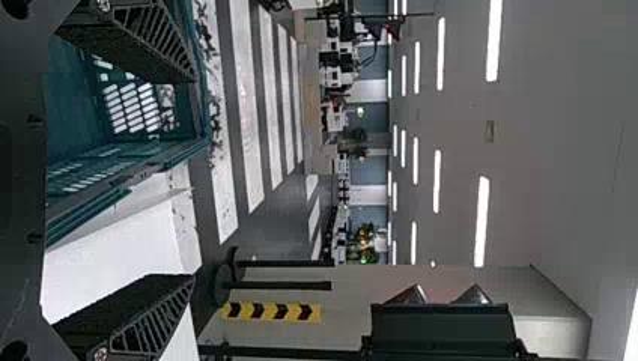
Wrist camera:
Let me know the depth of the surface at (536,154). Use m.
Looks like 2.878 m.
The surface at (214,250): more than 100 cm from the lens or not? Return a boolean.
true
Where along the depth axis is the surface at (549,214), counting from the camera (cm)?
269.0 cm.
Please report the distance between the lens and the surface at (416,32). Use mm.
It's about 8086 mm away.
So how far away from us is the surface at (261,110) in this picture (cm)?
It's 377.8 cm away.
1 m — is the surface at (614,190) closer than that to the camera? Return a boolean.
false
